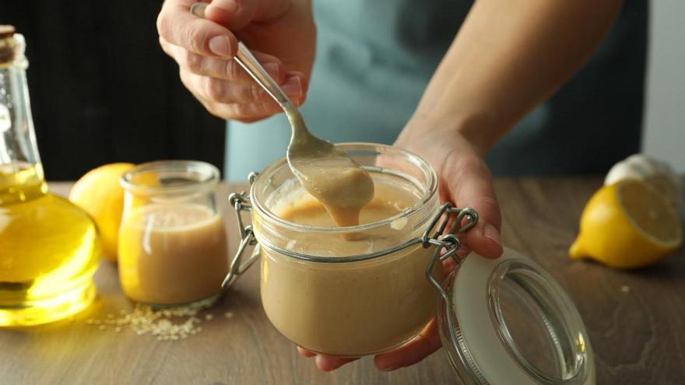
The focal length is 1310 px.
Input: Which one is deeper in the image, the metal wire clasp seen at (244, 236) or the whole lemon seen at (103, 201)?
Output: whole lemon
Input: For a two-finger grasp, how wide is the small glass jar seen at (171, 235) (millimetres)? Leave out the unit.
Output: 62
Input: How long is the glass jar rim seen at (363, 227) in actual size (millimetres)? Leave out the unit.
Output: 93
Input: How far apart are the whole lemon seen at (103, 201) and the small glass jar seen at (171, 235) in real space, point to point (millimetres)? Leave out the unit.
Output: 80
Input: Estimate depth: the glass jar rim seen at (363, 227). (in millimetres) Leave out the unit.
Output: 624
